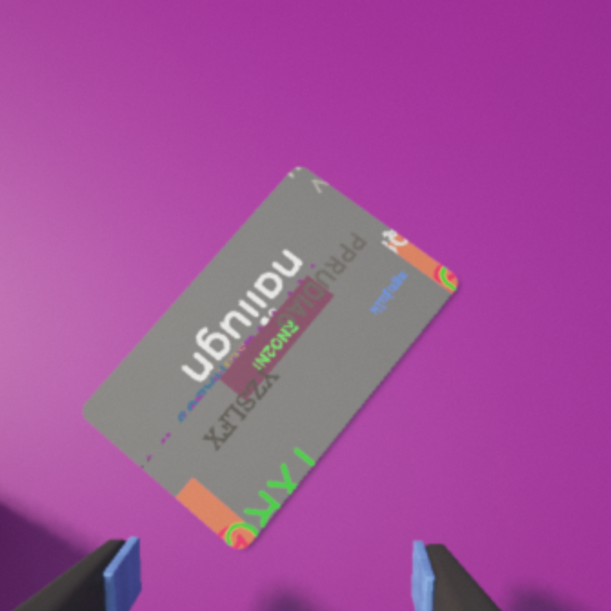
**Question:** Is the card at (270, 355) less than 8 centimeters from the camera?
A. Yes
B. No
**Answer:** B

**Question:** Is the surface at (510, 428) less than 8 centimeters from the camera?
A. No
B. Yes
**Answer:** A

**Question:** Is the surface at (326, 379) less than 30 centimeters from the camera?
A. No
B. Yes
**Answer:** B

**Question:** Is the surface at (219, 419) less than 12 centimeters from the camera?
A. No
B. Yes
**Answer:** A

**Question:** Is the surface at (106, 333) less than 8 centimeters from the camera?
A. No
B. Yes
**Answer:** A

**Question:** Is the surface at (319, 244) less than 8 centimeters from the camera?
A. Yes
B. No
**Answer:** B

